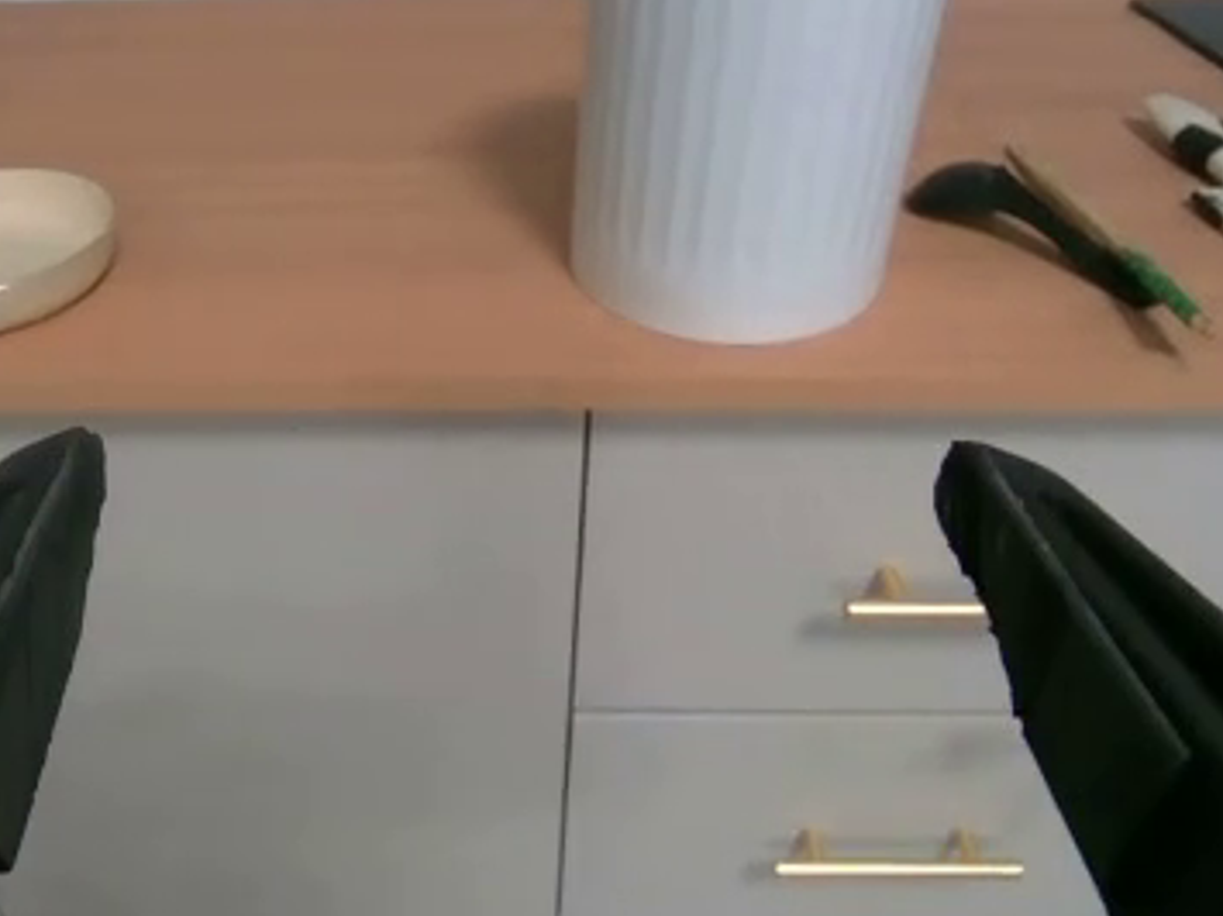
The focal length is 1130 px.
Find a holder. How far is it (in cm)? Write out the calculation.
Location: (763, 87)
Edge pixels: (582, 97), (919, 116)
Span in the image = sqrt((919 - 582)^2 + (116 - 97)^2) = 338 px
Actual span: about 13.3 cm
Depth = focal length * actual span / span in the image = 1130 * 13.3 / 338 = 44.5 cm
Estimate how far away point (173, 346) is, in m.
0.493
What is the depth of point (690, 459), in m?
0.507
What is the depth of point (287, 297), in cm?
52.2
